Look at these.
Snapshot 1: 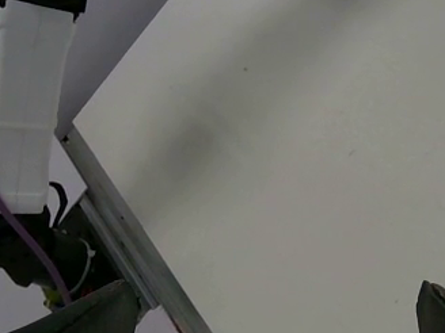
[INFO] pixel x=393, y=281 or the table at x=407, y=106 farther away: table at x=407, y=106
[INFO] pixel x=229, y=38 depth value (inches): 26.2
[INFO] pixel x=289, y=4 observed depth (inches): 24.3
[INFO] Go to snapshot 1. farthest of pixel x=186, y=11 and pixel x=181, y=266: pixel x=186, y=11
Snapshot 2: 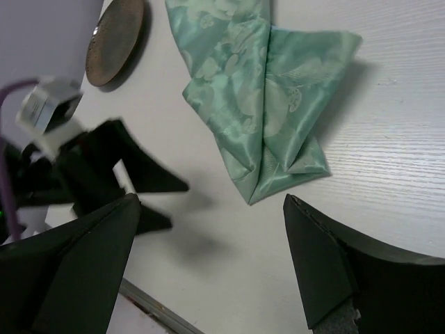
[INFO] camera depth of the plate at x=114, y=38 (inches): 26.6
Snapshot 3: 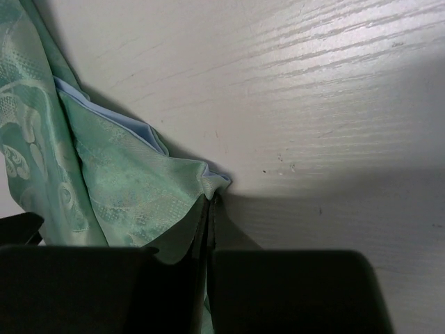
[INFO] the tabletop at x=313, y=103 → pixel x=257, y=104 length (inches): 0.9
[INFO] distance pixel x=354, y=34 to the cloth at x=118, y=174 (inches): 5.7
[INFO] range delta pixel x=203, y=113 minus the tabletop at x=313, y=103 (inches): 1.2
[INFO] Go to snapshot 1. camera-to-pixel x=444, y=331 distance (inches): 4.5
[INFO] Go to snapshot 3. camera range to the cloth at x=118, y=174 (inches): 6.8
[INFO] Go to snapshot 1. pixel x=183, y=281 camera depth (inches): 20.7
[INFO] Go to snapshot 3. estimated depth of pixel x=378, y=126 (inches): 3.8
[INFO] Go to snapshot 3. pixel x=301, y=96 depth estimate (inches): 4.2
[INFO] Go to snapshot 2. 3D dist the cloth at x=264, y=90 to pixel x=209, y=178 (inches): 5.7
